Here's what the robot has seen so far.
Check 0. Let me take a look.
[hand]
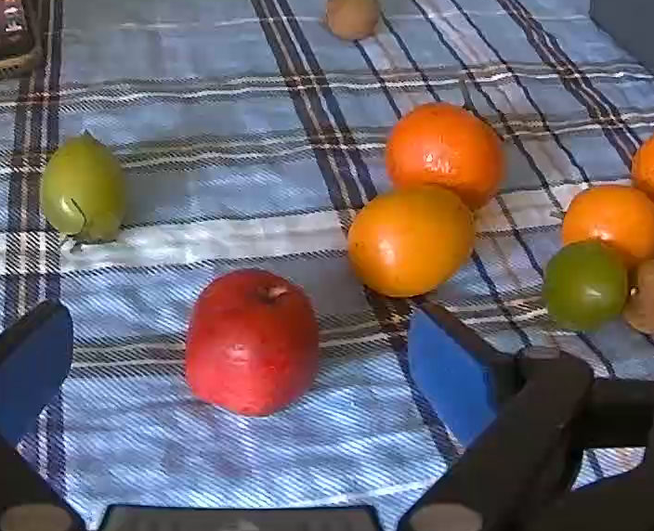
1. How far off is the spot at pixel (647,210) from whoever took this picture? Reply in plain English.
From the viewpoint of this photo, the spot at pixel (647,210) is 20.7cm away.
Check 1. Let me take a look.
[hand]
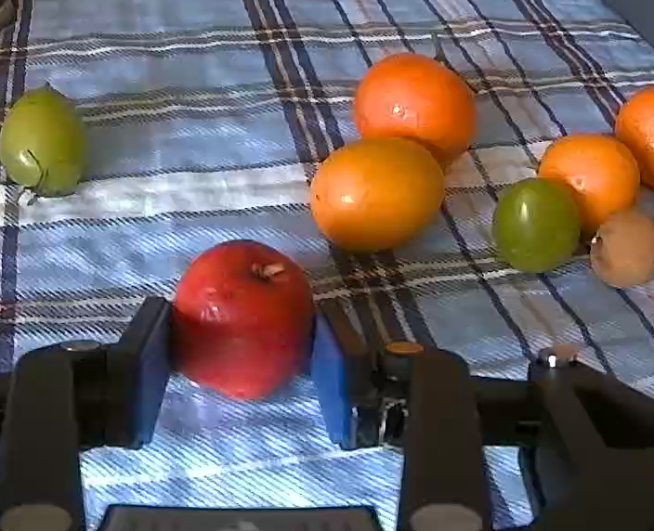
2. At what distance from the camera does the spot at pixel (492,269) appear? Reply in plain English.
The spot at pixel (492,269) lies at roughly 19.8cm from the camera.
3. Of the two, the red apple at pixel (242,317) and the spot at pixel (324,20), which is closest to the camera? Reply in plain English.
Comparing how far the red apple at pixel (242,317) and the spot at pixel (324,20) are from the camera, the nearer is the red apple at pixel (242,317).
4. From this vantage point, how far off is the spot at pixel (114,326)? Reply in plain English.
From the lens, the spot at pixel (114,326) is about 17.2cm away.
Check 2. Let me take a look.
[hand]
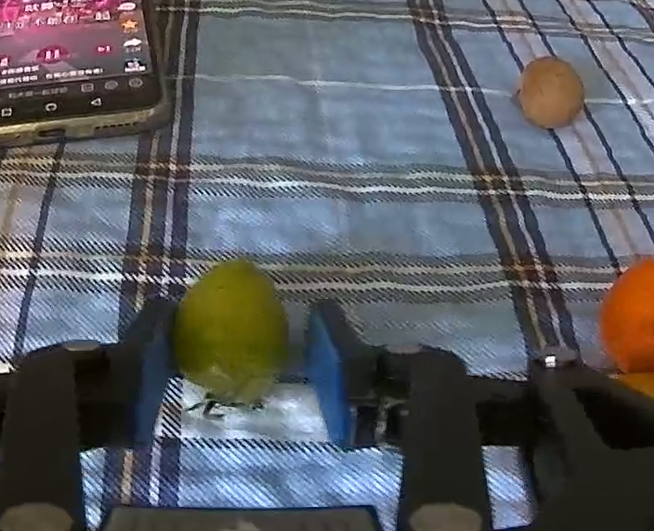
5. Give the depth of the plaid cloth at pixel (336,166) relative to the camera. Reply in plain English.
Relative to the camera, the plaid cloth at pixel (336,166) sits at a depth of 21.4cm.
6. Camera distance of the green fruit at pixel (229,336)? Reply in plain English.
As far as I can tell, the green fruit at pixel (229,336) is 14.1cm from the camera.
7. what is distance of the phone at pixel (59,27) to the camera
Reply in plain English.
From the lens, the phone at pixel (59,27) is about 23.4cm away.
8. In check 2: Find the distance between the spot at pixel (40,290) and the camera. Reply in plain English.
Measured from the camera, the spot at pixel (40,290) is 17.2cm away.
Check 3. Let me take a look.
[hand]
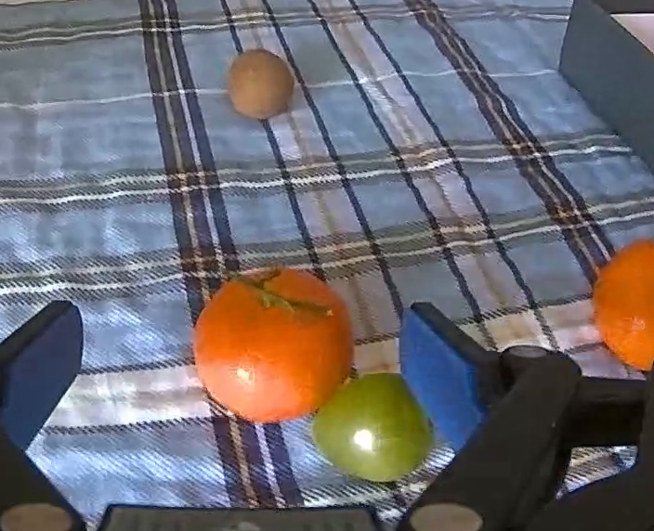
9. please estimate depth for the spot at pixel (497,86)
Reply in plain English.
Looking through the camera, the spot at pixel (497,86) is about 28.0cm away.
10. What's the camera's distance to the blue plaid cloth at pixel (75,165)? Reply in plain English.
The blue plaid cloth at pixel (75,165) has a depth from the camera of 22.4cm.
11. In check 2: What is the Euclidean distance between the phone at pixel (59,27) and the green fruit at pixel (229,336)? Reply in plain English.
Taking depth into account, the phone at pixel (59,27) and the green fruit at pixel (229,336) are 15.9cm apart.
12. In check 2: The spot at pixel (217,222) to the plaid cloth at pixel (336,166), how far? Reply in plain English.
As the crow flies, the spot at pixel (217,222) to the plaid cloth at pixel (336,166) is 4.3cm.
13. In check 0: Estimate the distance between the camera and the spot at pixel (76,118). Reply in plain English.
Relative to the camera, the spot at pixel (76,118) sits at a depth of 23.8cm.
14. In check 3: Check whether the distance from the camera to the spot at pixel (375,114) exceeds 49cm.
nope
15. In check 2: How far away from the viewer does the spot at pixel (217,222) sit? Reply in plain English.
The spot at pixel (217,222) appears at a camera distance of 19.5cm.
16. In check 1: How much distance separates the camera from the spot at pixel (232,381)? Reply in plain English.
The camera sees the spot at pixel (232,381) at a depth of 14.3cm.
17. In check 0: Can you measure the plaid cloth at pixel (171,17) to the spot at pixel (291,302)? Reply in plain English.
The 3D distance between the plaid cloth at pixel (171,17) and the spot at pixel (291,302) comes to 18.4cm.
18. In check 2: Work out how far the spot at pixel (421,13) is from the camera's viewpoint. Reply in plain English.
The photo places the spot at pixel (421,13) at a depth of 27.8cm.
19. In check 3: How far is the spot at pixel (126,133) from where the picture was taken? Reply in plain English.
As far as I can tell, the spot at pixel (126,133) is 23.7cm from the camera.
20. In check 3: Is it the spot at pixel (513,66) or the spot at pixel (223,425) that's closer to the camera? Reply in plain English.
Between the spot at pixel (513,66) and the spot at pixel (223,425), the one closer to the camera is the spot at pixel (223,425).
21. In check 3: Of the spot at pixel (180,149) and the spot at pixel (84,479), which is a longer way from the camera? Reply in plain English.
Between the spot at pixel (180,149) and the spot at pixel (84,479), the greater distance from the camera belongs to the spot at pixel (180,149).
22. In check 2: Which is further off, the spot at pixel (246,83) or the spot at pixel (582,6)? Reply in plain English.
Of the pair the spot at pixel (246,83) and the spot at pixel (582,6), the one farther out is the spot at pixel (582,6).
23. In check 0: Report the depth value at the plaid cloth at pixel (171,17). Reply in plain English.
Along the camera's viewing axis, the plaid cloth at pixel (171,17) is 29.0cm out.
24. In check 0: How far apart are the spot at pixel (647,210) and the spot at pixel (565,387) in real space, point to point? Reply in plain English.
Straight-line distance, the spot at pixel (647,210) to the spot at pixel (565,387): 13.7cm.
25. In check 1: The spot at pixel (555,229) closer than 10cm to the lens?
nope
